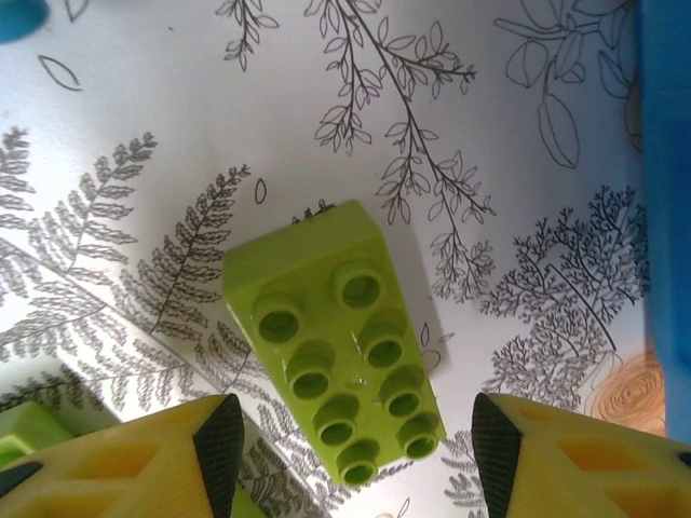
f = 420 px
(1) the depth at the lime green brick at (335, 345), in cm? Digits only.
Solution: 8.4
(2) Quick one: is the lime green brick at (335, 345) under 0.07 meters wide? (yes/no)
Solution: Yes.
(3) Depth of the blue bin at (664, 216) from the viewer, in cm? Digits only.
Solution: 8.2
